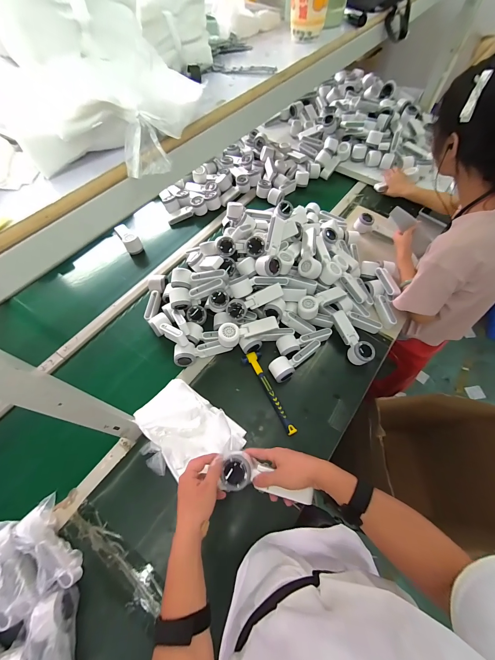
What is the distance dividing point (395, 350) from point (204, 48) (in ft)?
3.834

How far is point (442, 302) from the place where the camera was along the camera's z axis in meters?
0.758

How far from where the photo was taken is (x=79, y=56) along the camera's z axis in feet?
0.970

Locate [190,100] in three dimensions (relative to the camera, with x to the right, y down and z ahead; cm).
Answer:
(-6.9, -27.7, 32.0)

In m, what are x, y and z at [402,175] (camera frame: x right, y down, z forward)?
(0.608, -0.603, 1.037)

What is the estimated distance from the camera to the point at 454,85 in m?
0.574

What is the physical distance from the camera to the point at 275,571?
1.402ft

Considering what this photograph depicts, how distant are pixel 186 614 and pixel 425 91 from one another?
202.8 cm

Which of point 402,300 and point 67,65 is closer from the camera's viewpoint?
point 67,65

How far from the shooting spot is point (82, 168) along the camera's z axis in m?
0.317

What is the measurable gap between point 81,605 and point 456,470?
1274 mm

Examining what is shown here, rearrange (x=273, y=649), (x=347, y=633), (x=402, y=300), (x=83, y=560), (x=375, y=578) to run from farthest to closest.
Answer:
(x=402, y=300) > (x=83, y=560) > (x=375, y=578) > (x=273, y=649) > (x=347, y=633)

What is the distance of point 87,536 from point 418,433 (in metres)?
1.311

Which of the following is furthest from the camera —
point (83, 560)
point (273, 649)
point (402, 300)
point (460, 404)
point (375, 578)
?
point (460, 404)

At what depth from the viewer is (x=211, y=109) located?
378mm

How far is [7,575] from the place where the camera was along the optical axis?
1.652ft

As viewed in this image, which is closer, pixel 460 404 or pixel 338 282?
pixel 338 282

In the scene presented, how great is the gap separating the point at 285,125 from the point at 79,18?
1.293 m

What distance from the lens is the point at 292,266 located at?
2.679ft

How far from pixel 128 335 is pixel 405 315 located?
875mm

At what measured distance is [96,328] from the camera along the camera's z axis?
33.07 inches

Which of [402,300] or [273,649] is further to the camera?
[402,300]

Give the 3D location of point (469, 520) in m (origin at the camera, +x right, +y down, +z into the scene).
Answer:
(0.839, 0.721, 1.000)
